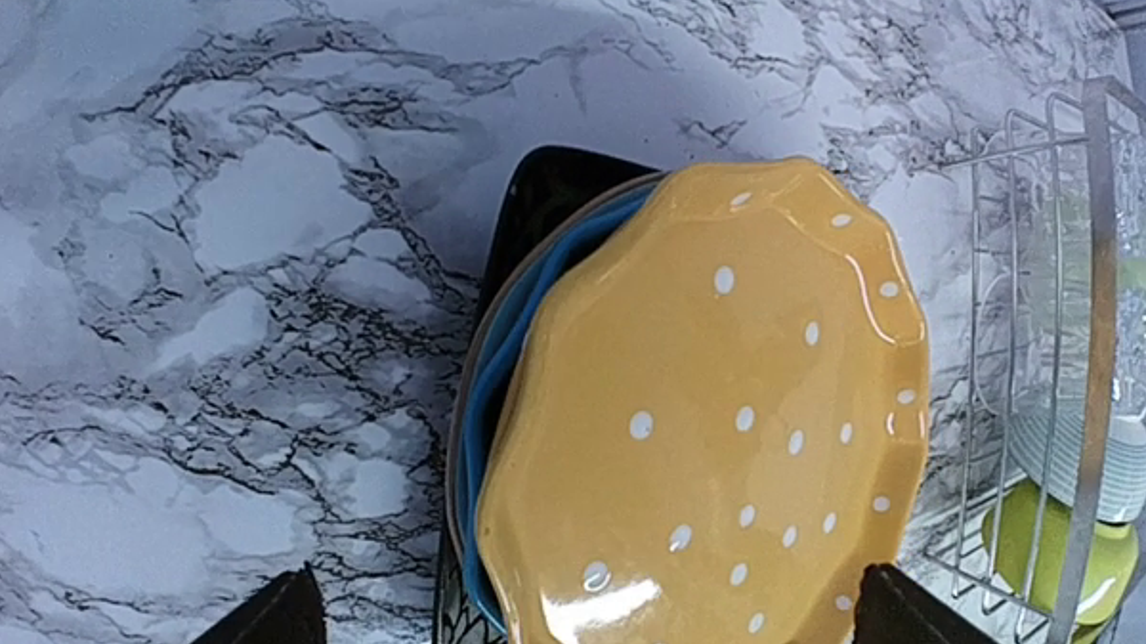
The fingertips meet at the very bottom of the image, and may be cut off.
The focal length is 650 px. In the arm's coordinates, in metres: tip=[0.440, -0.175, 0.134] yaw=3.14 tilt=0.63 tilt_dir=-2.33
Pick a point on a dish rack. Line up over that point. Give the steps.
Dish rack: at (1009, 150)
Where the gripper would land: (494, 525)
Offset right in the image ≈ 0.392 m
Offset up in the image ≈ 0.142 m
Image right, in the arm's axes = (cos(yaw), sin(yaw)) = (cos(3.14), sin(3.14)) = (-1.000, 0.002)
Image up, in the arm's axes = (-sin(yaw), cos(yaw)) = (-0.002, -1.000)
Move = offset right · image right + offset up · image up = 0.392 · (-1.000, 0.002) + 0.142 · (-0.002, -1.000) = (-0.392, -0.141) m
Goal = tip + move = (0.440, -0.175) + (-0.392, -0.141) = (0.048, -0.316) m
Length of the move = √((-0.392)² + (-0.141)²) = 0.417 m
Already lined up (within 0.02 m)? 0.417 ≥ 0.02, so no
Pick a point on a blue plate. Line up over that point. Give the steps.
Blue plate: at (478, 429)
Where the gripper would land: (494, 525)
Offset right in the image ≈ 0.005 m, after correcting for the viewing angle (in raw pixels, the point is left of the landing spot)
Offset up in the image ≈ 0.017 m
Image right, in the arm's axes = (cos(yaw), sin(yaw)) = (cos(3.14), sin(3.14)) = (-1.000, 0.002)
Image up, in the arm's axes = (-sin(yaw), cos(yaw)) = (-0.002, -1.000)
Move = offset right · image right + offset up · image up = 0.005 · (-1.000, 0.002) + 0.017 · (-0.002, -1.000) = (-0.005, -0.017) m
Goal = tip + move = (0.440, -0.175) + (-0.005, -0.017) = (0.435, -0.192) m
Length of the move = √((-0.005)² + (-0.017)²) = 0.018 m
Already lined up (within 0.02 m)? 0.018 < 0.02, so yes
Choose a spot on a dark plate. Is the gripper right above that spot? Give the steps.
Dark plate: at (554, 180)
Where the gripper would land: (494, 525)
Offset right in the image ≈ 0.040 m
Offset up in the image ≈ 0.087 m
Image right, in the arm's axes = (cos(yaw), sin(yaw)) = (cos(3.14), sin(3.14)) = (-1.000, 0.002)
Image up, in the arm's axes = (-sin(yaw), cos(yaw)) = (-0.002, -1.000)
Move = offset right · image right + offset up · image up = 0.040 · (-1.000, 0.002) + 0.087 · (-0.002, -1.000) = (-0.040, -0.087) m
Goal = tip + move = (0.440, -0.175) + (-0.040, -0.087) = (0.400, -0.262) m
Length of the move = √((-0.040)² + (-0.087)²) = 0.096 m
Lined up (within 0.02 m)? 0.096 ≥ 0.02, so no
